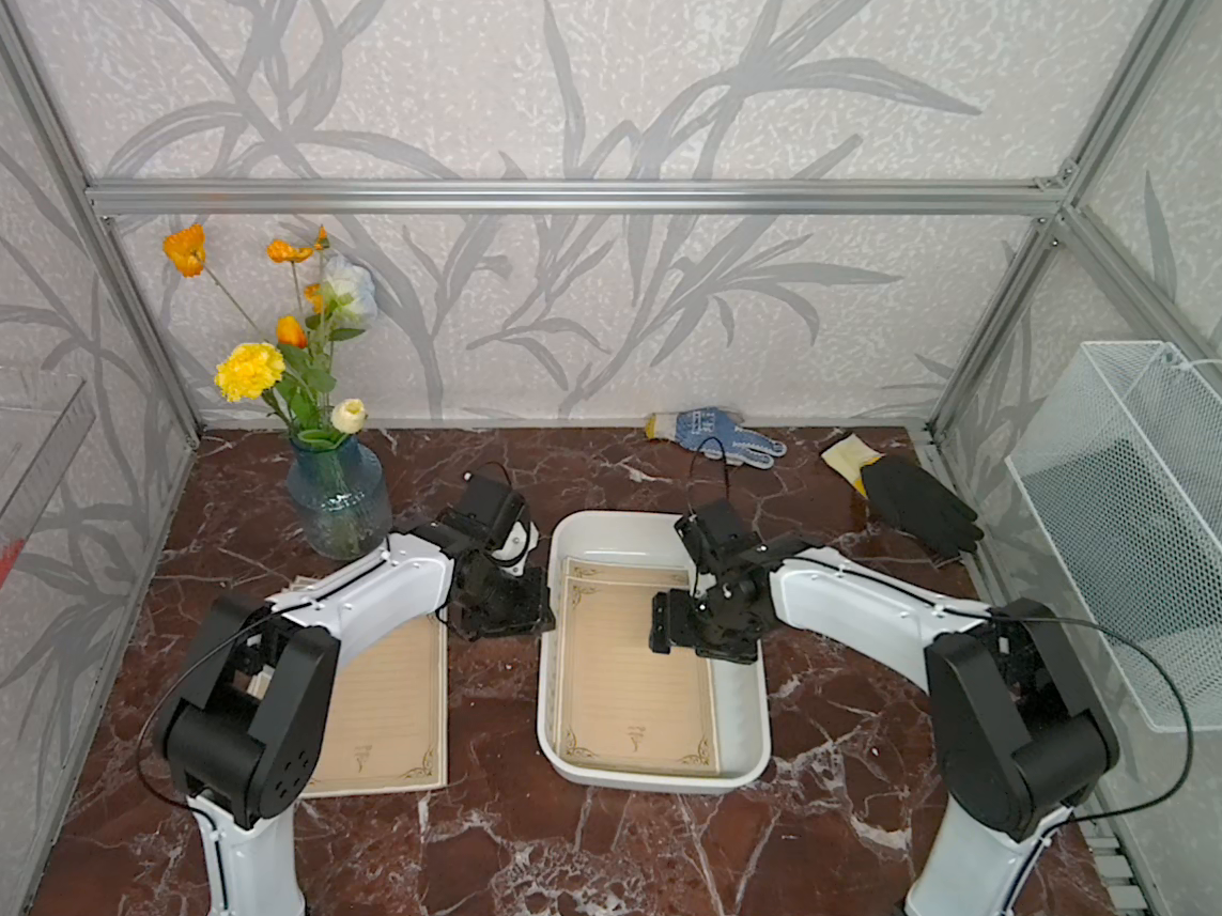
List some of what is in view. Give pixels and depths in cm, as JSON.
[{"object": "blue dotted work glove", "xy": [702, 430], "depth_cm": 120.3}, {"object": "glass vase with flowers", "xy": [342, 501], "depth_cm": 99.8}]
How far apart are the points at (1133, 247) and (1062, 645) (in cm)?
62.5
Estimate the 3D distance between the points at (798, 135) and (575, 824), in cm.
83.1
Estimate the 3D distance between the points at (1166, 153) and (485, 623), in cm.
88.0
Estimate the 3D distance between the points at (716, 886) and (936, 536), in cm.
58.1
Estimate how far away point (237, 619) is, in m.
0.518
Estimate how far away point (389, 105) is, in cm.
90.1
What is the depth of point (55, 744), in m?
0.932
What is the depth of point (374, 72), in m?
0.874
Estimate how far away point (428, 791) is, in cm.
87.4
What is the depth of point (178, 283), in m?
1.077
